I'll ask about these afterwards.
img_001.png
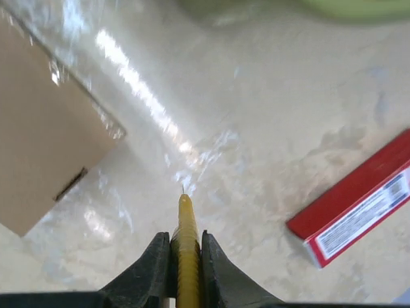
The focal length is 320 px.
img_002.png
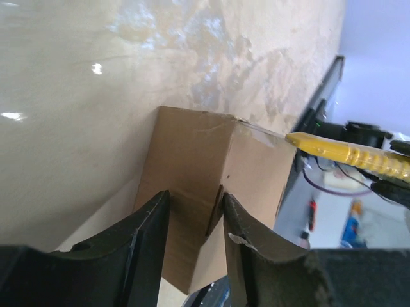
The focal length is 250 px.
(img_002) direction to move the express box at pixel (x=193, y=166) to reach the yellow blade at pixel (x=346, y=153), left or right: right
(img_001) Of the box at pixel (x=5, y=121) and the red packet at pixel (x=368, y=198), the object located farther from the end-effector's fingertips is the red packet.
